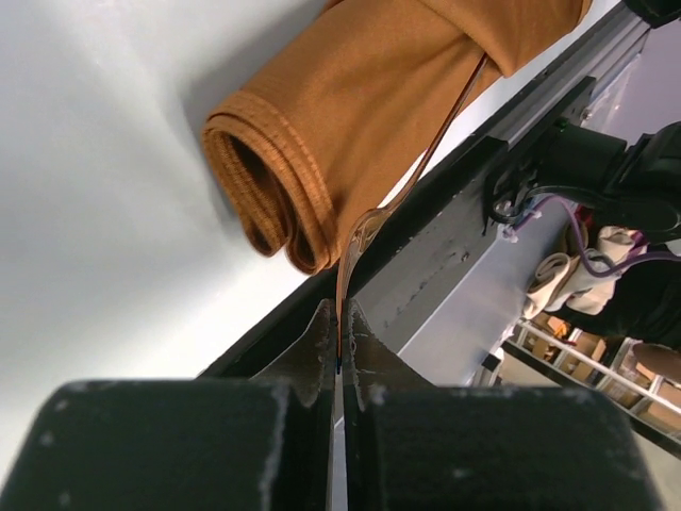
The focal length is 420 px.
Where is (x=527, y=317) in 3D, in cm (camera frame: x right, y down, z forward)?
(38.5, 12.4, 87.0)

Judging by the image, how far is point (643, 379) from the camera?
3.483 m

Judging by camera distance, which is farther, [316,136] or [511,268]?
[511,268]

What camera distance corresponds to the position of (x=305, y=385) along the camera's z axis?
0.076 meters

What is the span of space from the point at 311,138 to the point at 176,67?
0.138 ft

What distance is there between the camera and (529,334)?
4.042 meters

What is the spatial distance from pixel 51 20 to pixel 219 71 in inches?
1.71

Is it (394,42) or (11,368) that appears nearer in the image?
(11,368)

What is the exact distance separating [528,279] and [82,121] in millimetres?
706

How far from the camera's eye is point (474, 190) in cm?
31.8

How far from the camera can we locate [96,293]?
12.7 cm

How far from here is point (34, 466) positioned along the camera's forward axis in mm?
30

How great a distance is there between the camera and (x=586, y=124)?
0.489m

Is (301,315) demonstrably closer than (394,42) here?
No

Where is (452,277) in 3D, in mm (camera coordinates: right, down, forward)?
(97, 17, 373)

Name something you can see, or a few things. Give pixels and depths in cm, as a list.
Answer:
- rolled layers [278, 171]: 12.1 cm
- thin utensil [362, 235]: 16.0 cm

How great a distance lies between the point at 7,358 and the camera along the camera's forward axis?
11.6 cm

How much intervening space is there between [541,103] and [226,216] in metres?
0.326
